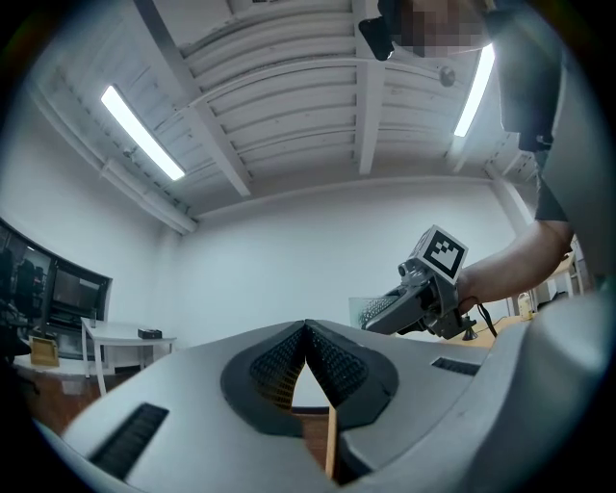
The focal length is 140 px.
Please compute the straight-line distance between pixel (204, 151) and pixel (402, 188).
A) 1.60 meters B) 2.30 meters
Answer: B
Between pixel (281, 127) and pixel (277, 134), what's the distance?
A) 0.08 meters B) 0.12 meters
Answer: A
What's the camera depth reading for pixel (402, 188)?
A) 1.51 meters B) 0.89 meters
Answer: A
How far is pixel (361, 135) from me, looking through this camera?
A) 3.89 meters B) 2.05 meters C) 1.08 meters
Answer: C
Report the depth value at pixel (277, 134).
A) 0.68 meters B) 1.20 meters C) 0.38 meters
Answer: B
